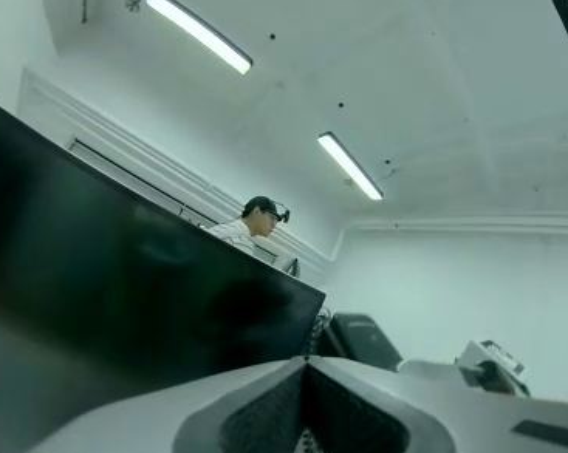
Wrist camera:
Which is nearer to us in this shot, point (x=192, y=311) or point (x=485, y=334)? Answer in JSON.
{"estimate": "point (x=192, y=311)"}
I'm trying to figure out if point (x=118, y=286) or point (x=223, y=70) is closer to the camera. Which? Answer in JSON.
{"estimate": "point (x=118, y=286)"}
At what distance from the camera does point (x=217, y=99) appear? (in m) Answer in JSON.
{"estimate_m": 3.17}
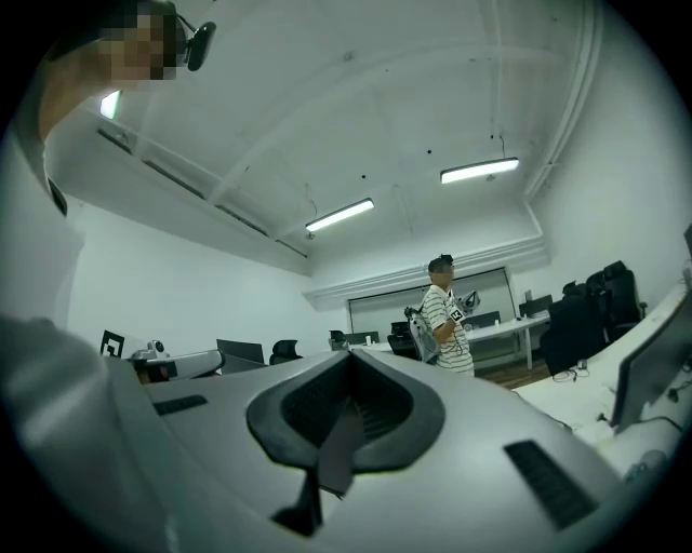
Which is nearer to us in this shot, point (x=486, y=188) or point (x=321, y=311)? Answer in JSON.
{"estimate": "point (x=486, y=188)"}
I'm trying to figure out if point (x=489, y=290) or point (x=384, y=125) is closer to the camera. Which? Answer in JSON.
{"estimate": "point (x=384, y=125)"}
At what distance from the camera does point (x=288, y=139) appear? (in m) Answer in JSON.
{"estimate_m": 1.65}
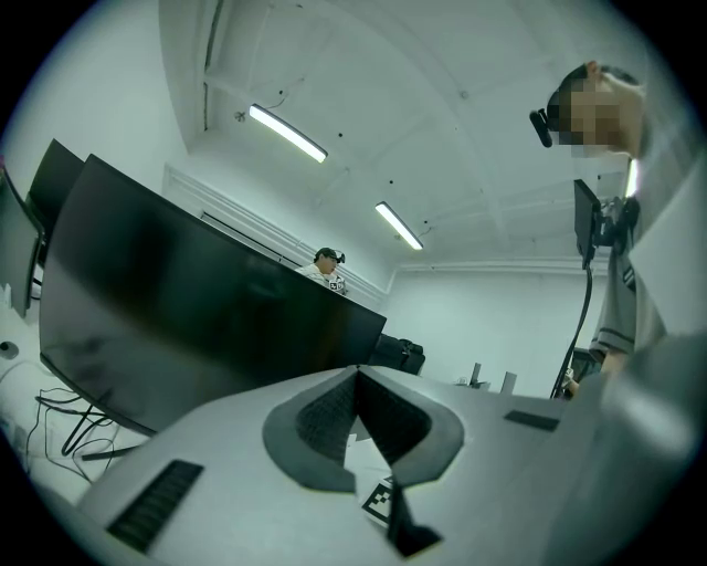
Which is nearer to us in this shot, point (x=257, y=259) or point (x=338, y=159)? Answer in JSON.
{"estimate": "point (x=257, y=259)"}
I'm trying to figure out if point (x=500, y=231) or point (x=370, y=281) is closer to the camera. Which? Answer in JSON.
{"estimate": "point (x=500, y=231)"}
At what distance from the camera does point (x=291, y=233) appear? (in m) Answer in JSON.
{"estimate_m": 2.65}
